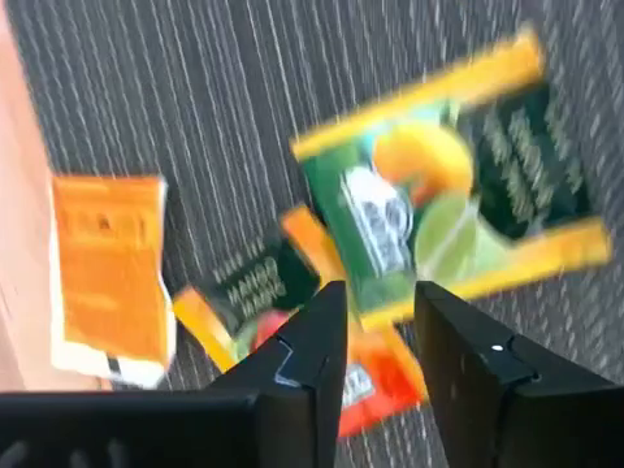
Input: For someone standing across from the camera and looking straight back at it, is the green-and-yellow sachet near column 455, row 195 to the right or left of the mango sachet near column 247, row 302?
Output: Left
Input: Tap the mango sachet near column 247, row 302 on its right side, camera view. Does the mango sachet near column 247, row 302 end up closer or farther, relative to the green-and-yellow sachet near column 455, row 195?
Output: Farther
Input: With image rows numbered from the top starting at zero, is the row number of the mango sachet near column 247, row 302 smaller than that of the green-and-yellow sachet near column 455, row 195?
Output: No
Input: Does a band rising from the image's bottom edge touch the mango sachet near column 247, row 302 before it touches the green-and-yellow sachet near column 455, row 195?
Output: Yes
